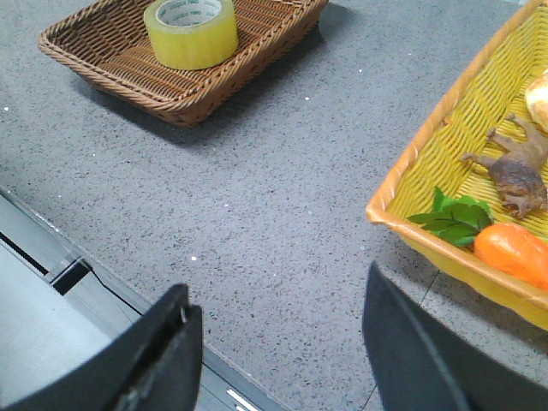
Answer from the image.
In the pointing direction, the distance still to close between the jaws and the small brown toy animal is 24.4 centimetres.
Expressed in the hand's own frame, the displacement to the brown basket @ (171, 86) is 12.7 centimetres left, 1.6 centimetres up and 42.6 centimetres forward.
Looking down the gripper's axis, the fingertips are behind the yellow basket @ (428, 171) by 24.0 centimetres.
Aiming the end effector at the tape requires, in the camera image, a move up.
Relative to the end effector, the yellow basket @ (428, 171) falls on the right.
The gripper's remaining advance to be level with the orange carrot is 16.8 centimetres.
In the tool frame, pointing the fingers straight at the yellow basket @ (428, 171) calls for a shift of 12.6 centimetres right and 3.4 centimetres down.
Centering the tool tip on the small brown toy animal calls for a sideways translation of 19.8 centimetres right.
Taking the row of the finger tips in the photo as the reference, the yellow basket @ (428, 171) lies above it.
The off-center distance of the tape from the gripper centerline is 9.8 centimetres left.
